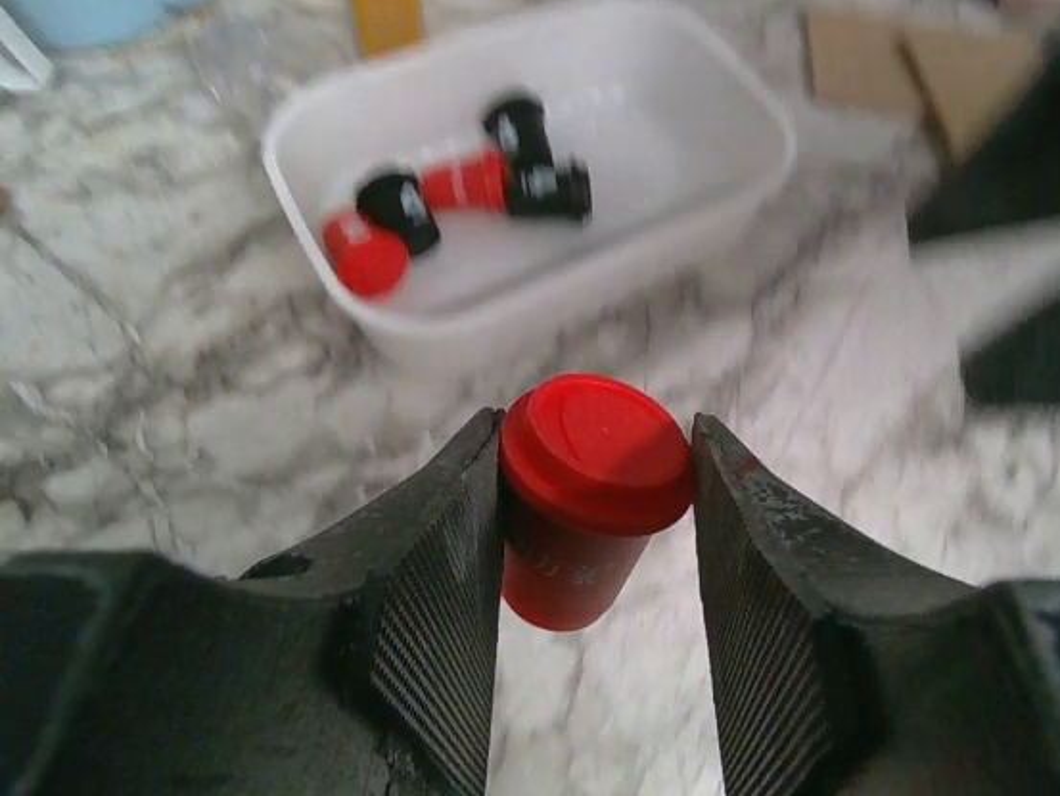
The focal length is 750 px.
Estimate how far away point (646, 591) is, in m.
0.321
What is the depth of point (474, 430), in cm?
12.9
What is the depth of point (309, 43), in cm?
47.5
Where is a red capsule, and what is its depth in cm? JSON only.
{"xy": [587, 490], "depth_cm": 12.3}
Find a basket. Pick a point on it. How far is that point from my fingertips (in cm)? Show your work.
Where the fingertips would meet: pixel (581, 429), depth ≈ 15.0 cm
Basket: pixel (652, 125), depth ≈ 46.3 cm
Ahead = object depth - fingertip depth = 46.3 - 15.0 = 31.3 cm
Right of the fingertips ≈ 3.1 cm
Down from the fingertips ≈ -14.9 cm
Distance = √(ahead² + right² + down²) = √(31.3² + 3.1² + (-14.9)²) = 34.8 cm
